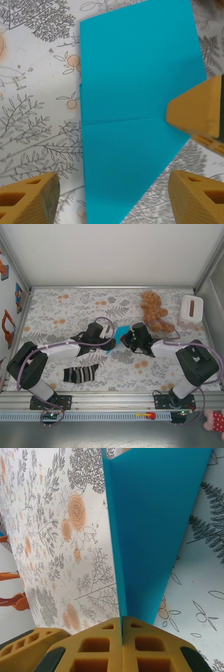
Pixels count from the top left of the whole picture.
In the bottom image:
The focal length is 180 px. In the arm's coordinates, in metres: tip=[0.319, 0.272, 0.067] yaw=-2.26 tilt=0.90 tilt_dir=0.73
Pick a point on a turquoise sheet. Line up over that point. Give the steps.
Turquoise sheet: at (153, 518)
Where the gripper would land: (183, 593)
Offset right in the picture: about -0.024 m
Offset up in the picture: about 0.049 m
Picture right, in the arm's axes = (cos(yaw), sin(yaw)) = (cos(-2.26), sin(-2.26)) = (-0.636, -0.772)
Picture up, in the arm's axes = (-sin(yaw), cos(yaw)) = (0.772, -0.636)
Move = offset right * picture right + offset up * picture up = -0.024 * (-0.636, -0.772) + 0.049 * (0.772, -0.636) = (0.053, -0.013) m
Goal = tip + move = (0.319, 0.272) + (0.053, -0.013) = (0.372, 0.259) m
Distance to move = sqrt(0.053^2 + (-0.013)^2) = 0.055 m
Already lined up (within 0.02 m)? 0.055 >= 0.02, so no
